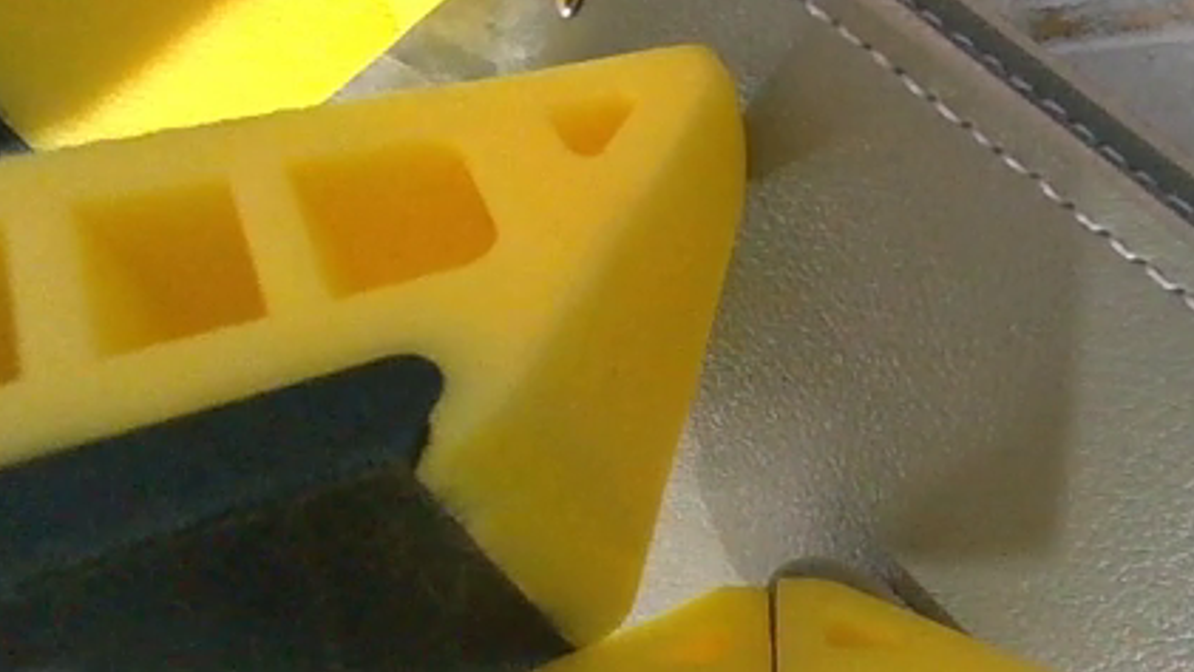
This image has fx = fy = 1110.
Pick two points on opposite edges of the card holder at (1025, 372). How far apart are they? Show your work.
Real size ≈ 4.5 cm
Edges: (799, 556), (1126, 118)
Size in the image = √((1126 − 799)² + (556 − 118)²) = 547 px
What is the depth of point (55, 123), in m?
0.103
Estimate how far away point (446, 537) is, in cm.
5.8
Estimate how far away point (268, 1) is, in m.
0.105
